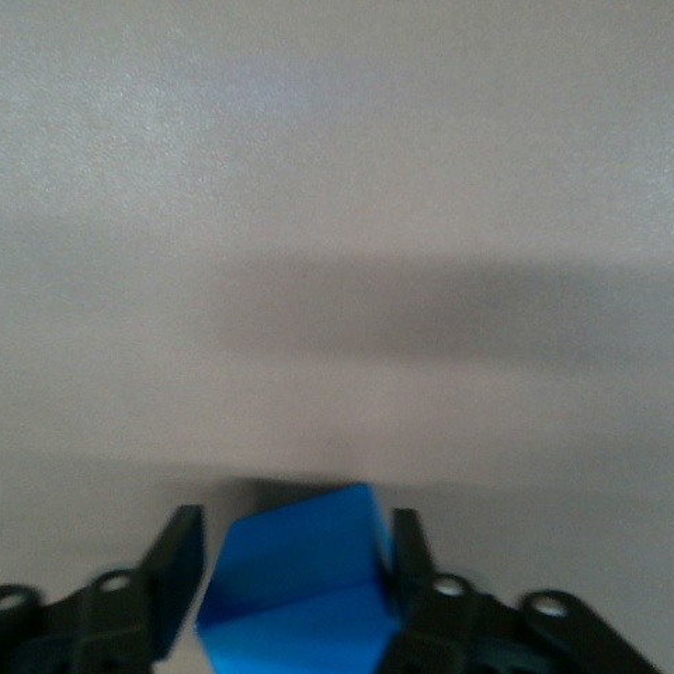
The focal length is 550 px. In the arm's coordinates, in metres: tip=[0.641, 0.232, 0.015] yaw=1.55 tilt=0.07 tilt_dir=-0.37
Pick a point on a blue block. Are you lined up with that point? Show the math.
Blue block: pixel (294, 591)
Spot straight below the gripper: (300, 536)
Offset right in the picture ≈ 0.001 m
Offset up in the picture ≈ 0.003 m
Picture right, in the arm's axes = (cos(yaw), sin(yaw)) = (cos(1.55), sin(1.55)) = (0.021, 1.000)
Picture up, in the arm's axes = (-sin(yaw), cos(yaw)) = (-1.000, 0.021)
Move = offset right · picture right + offset up · picture up = 0.001 · (0.021, 1.000) + 0.003 · (-1.000, 0.021) = (-0.003, 0.001) m
Goal = tip + move = (0.641, 0.232) + (-0.003, 0.001) = (0.638, 0.233) m
Distance to move = √((-0.003)² + 0.001²) = 0.003 m
Lined up (within 0.02 m)? 0.003 < 0.02, so yes
